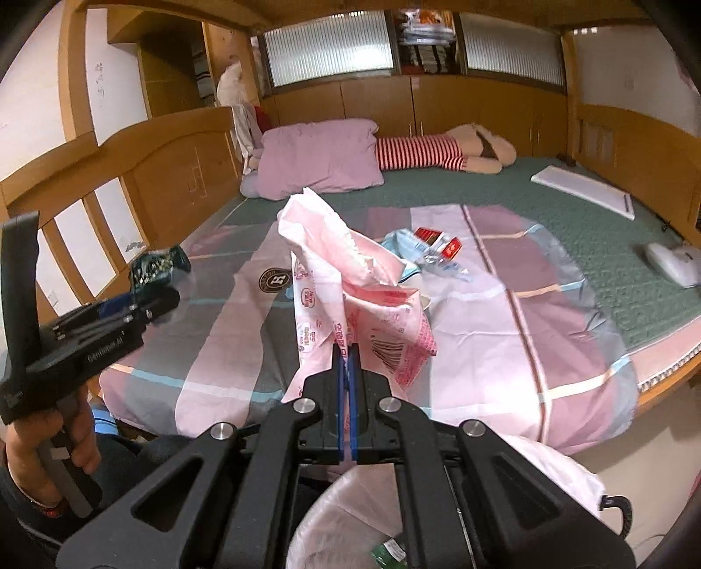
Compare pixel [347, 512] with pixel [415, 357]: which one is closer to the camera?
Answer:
Pixel [415, 357].
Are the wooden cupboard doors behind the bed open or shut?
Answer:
The wooden cupboard doors are shut.
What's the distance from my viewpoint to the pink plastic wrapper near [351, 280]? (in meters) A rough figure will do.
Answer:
About 0.13m.
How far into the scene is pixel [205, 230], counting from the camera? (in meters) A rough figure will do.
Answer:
About 0.88m.
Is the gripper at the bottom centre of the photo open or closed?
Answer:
The gripper is closed, with its jaws pinched together.
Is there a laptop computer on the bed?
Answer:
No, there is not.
